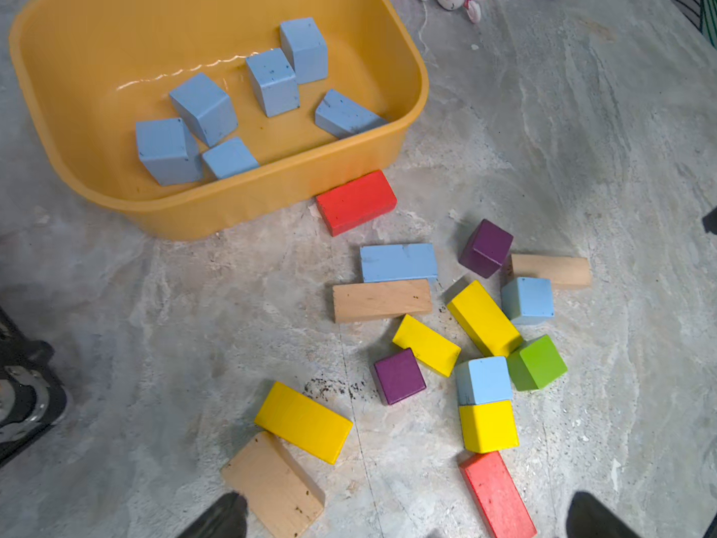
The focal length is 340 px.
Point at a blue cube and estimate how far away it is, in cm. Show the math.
Pixel: (271, 72)
Edge pixels: (253, 89), (295, 75)
Size in pixels = sqrt((295 - 253)^2 + (89 - 75)^2) = 44 px
True size ≈ 3.5 cm
Distance = focal length * true size / size in pixels = 340 * 3.5 / 44 = 27.0 cm
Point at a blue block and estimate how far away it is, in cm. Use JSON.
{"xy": [163, 137], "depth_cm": 23.9}
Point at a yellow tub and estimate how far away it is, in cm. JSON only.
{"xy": [102, 55], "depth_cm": 25.0}
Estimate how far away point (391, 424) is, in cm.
25.5
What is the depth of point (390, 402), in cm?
23.0
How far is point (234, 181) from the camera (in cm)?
20.8
